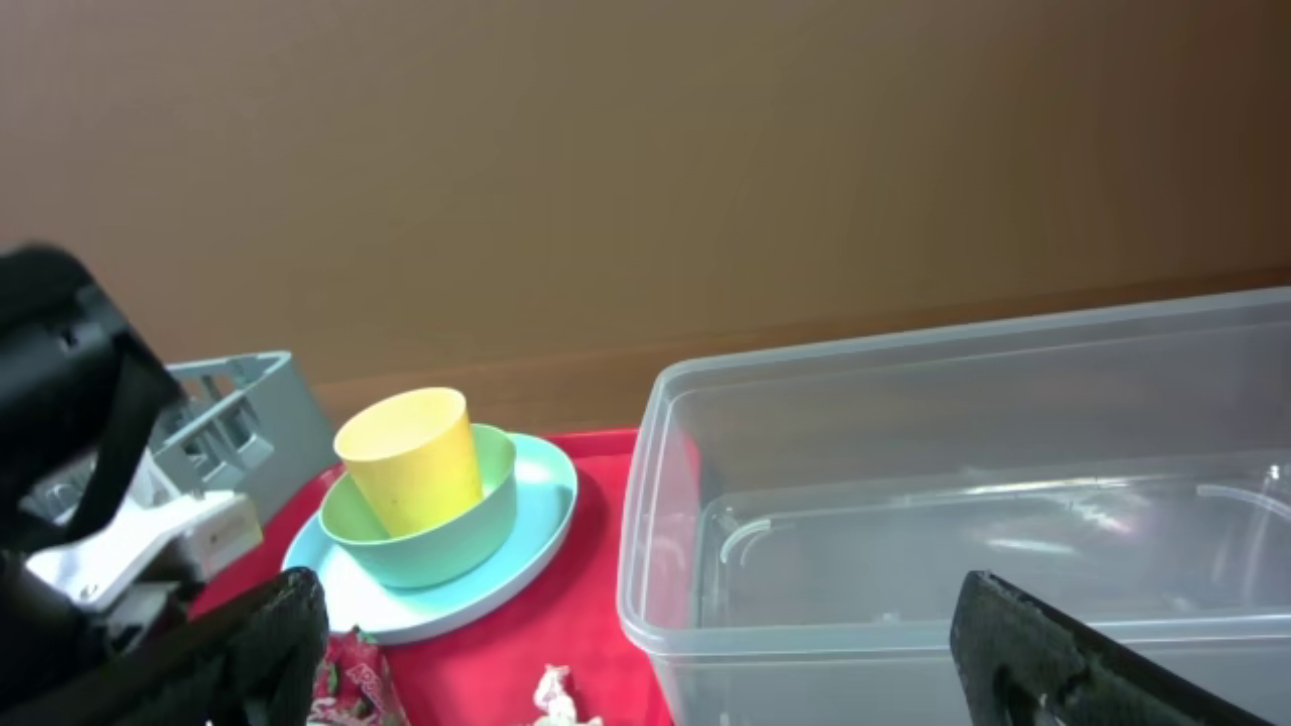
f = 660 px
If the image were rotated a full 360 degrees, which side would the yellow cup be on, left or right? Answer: left
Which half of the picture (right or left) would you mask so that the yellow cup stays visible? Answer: right
